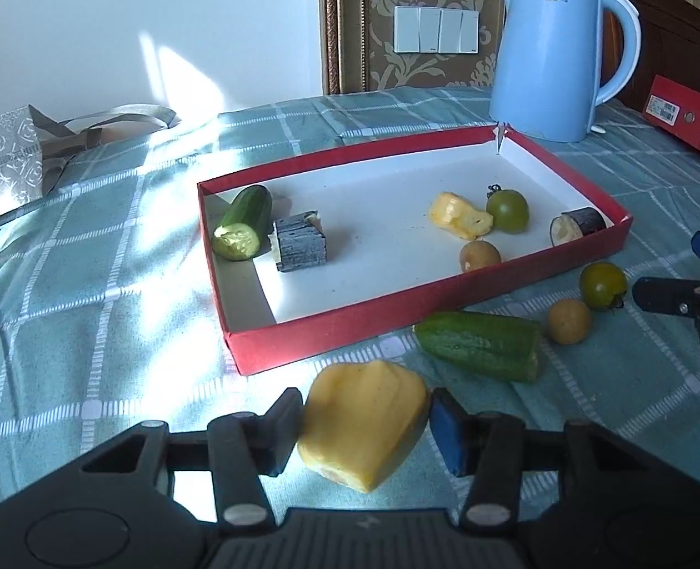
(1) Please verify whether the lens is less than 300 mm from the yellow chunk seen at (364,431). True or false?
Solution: true
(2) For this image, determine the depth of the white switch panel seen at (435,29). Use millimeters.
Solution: 642 mm
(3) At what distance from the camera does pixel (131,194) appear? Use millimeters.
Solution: 392 mm
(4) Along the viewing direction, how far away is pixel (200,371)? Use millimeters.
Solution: 221 mm
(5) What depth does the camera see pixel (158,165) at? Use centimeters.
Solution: 43.1 cm
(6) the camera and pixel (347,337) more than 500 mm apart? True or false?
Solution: false
